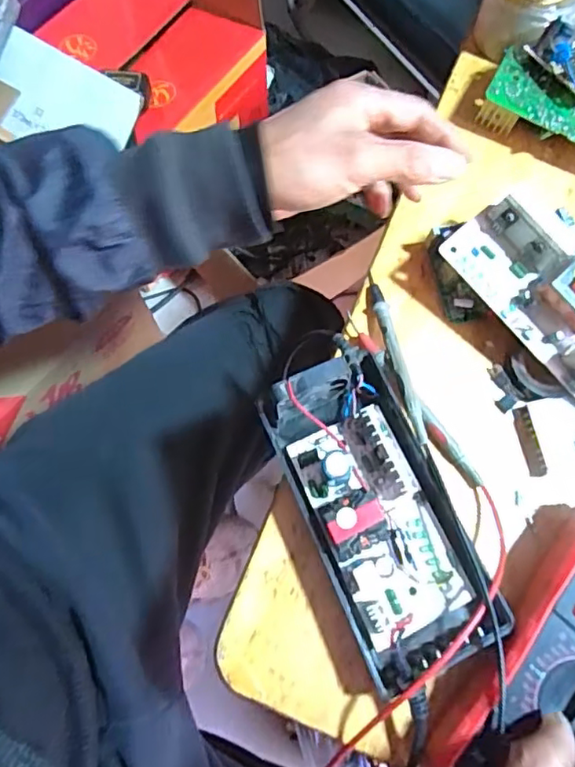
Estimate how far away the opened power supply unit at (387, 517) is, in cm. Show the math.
Endpoints: (308, 367), (454, 665)
Real size ≈ 19.8 cm
Size in pixels = √((454 - 308)² + (665 - 367)²) = 332 px
Focal length ≈ 600 px
Depth = focal length × real size / size in pixels = 600 × 19.8 / 332 = 35.8 cm
